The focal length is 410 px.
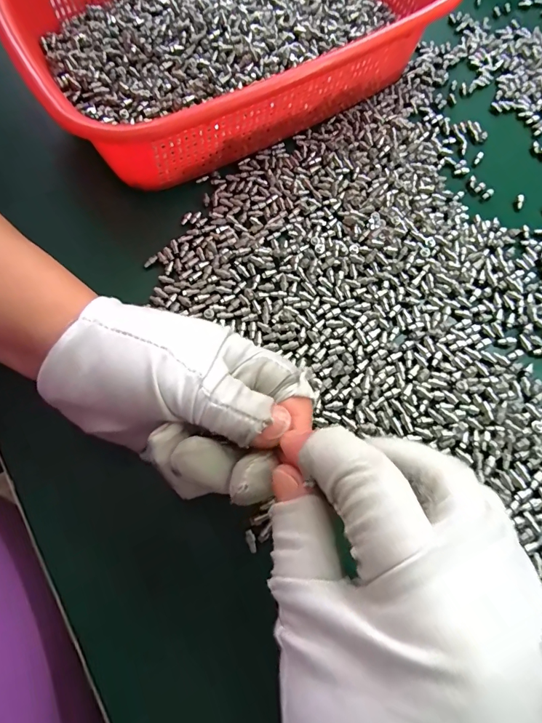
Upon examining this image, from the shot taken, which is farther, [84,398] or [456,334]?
[456,334]

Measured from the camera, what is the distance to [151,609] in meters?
0.306

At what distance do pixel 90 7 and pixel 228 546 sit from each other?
41.3 centimetres

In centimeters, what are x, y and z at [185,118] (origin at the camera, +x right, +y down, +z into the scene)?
(-4.5, -12.6, 19.3)

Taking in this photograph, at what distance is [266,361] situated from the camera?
19.2 cm

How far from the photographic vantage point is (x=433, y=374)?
23.8 centimetres

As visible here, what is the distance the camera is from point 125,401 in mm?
176

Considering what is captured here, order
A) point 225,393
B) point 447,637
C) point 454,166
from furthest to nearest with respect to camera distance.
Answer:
point 454,166, point 225,393, point 447,637

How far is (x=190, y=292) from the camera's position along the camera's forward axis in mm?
244

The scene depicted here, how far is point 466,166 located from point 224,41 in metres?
0.192

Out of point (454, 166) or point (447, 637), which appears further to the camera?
point (454, 166)

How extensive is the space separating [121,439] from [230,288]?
10.4 centimetres

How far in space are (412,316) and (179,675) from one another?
0.268m

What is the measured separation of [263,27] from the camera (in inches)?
10.40

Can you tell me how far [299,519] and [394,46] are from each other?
0.953ft

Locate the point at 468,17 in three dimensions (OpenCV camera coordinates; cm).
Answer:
(17.3, -30.3, 32.0)

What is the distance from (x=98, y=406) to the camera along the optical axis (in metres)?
0.180

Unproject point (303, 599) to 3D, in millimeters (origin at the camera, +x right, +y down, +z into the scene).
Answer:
(9, 68, 137)

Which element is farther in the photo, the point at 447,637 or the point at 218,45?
the point at 218,45

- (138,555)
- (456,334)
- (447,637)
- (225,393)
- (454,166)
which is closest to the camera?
(447,637)

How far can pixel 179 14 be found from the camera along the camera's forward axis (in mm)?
253

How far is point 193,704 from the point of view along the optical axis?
11.46 inches

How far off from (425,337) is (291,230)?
105 millimetres
